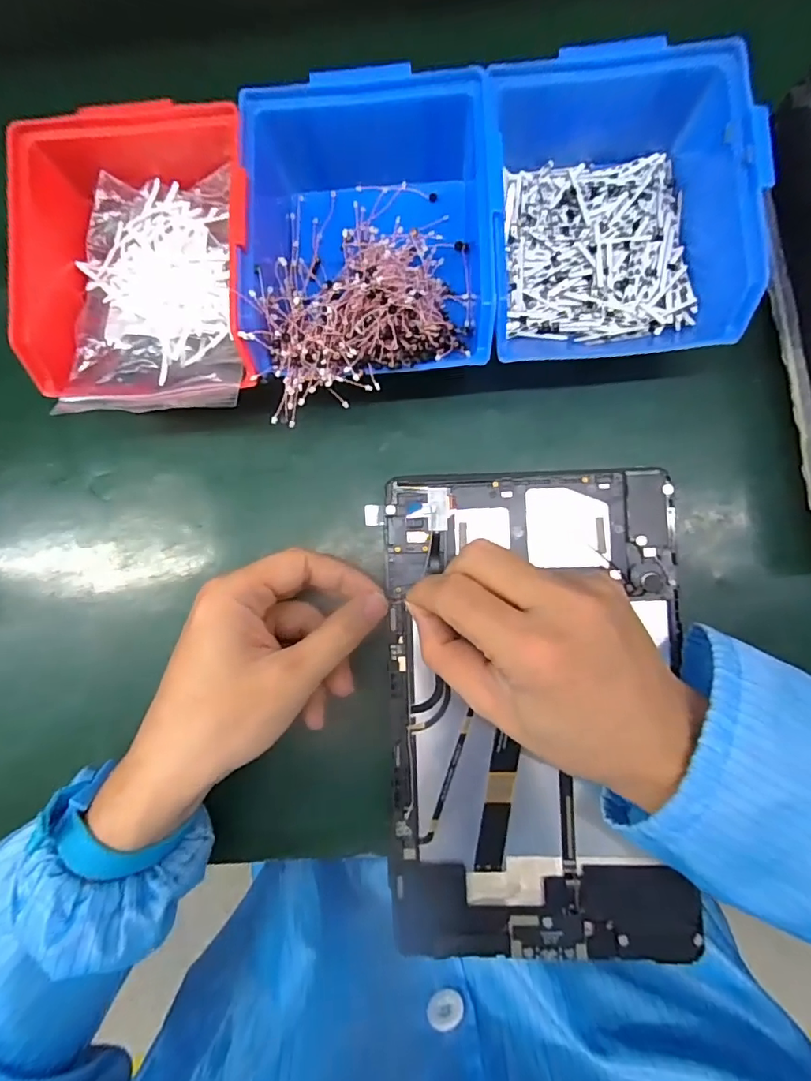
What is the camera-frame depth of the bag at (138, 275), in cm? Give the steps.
Opposite edges: (148, 181), (148, 411)
Actual size across the line of sight ≈ 13.1 cm
Size in pixels = 411 - 181 = 230 px
Focal length ≈ 510 px
Depth = focal length * actual size / size in pixels = 510 * 13.1 / 230 = 29.0 cm
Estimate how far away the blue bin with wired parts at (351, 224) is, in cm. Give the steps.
Opposite edges: (365, 68), (365, 387)
Actual size across the line of sight ≈ 17.2 cm
Size in pixels = 387 - 68 = 319 px
Depth = focal length * actual size / size in pixels = 510 * 17.2 / 319 = 27.5 cm
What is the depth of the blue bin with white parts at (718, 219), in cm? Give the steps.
Opposite edges: (630, 41), (630, 356)
Actual size across the line of sight ≈ 16.7 cm
Size in pixels = 356 - 41 = 315 px
Depth = focal length * actual size / size in pixels = 510 * 16.7 / 315 = 27.0 cm
